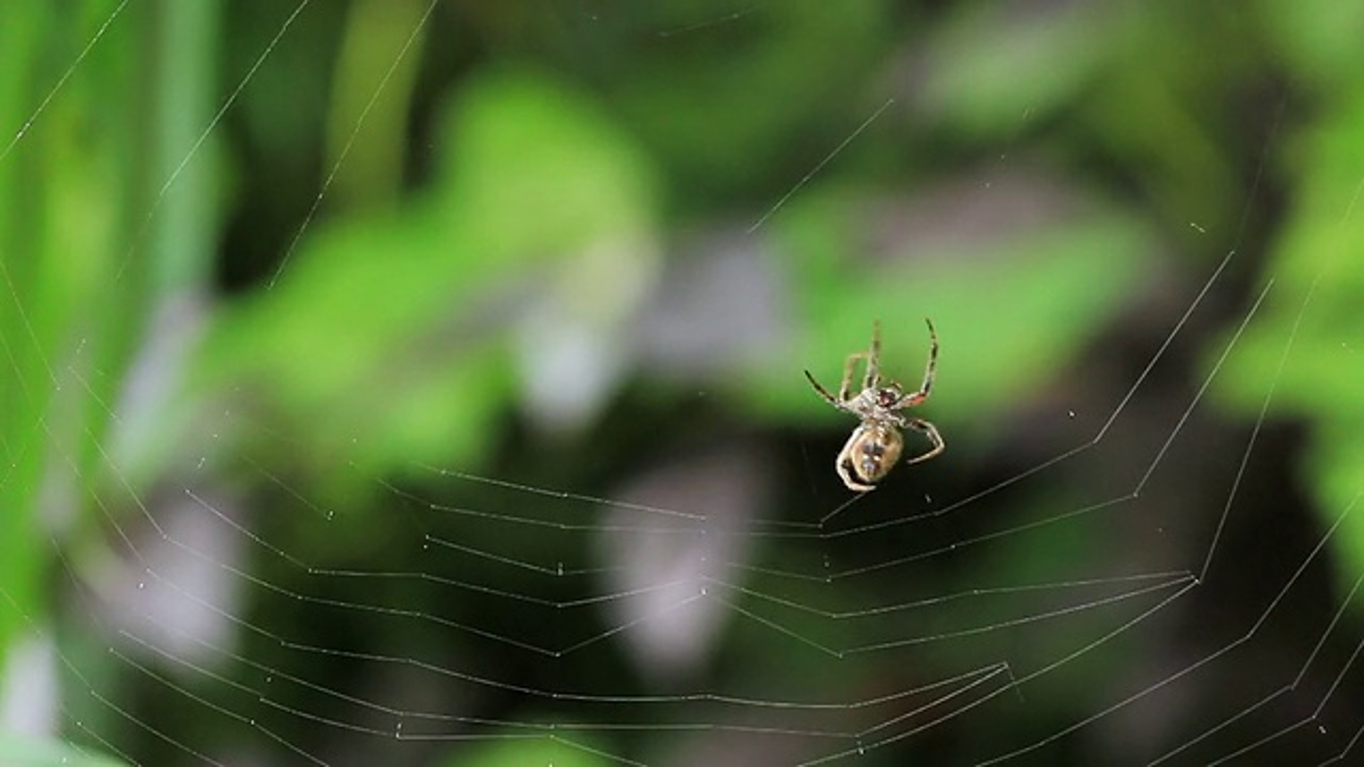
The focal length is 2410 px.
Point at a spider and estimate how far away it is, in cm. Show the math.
Pixel: (879, 416)
Edges: (864, 491), (926, 320)
Span in the image = sqrt((926 - 864)**2 + (491 - 320)**2) = 182 px
Real span ~ 1.9 cm
Depth = focal length * real span / span in the image = 2410 * 1.9 / 182 = 25.2 cm
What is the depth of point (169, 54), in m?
0.217
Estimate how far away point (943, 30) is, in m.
0.235
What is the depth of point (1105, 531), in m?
0.239
